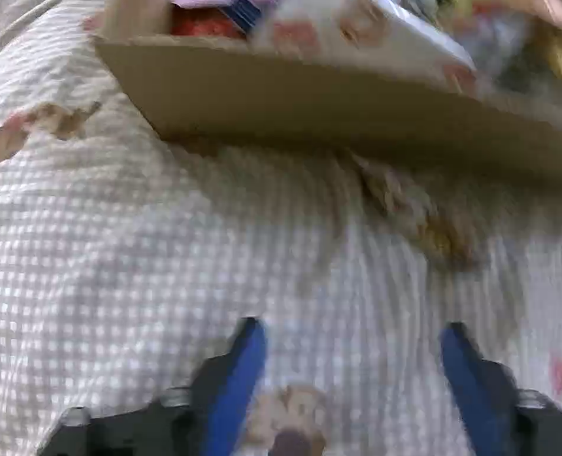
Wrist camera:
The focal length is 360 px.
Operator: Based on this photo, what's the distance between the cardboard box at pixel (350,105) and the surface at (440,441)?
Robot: 153mm
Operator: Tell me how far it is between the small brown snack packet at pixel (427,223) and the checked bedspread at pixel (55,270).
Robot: 184mm
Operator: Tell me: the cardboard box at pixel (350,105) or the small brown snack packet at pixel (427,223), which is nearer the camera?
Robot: The cardboard box
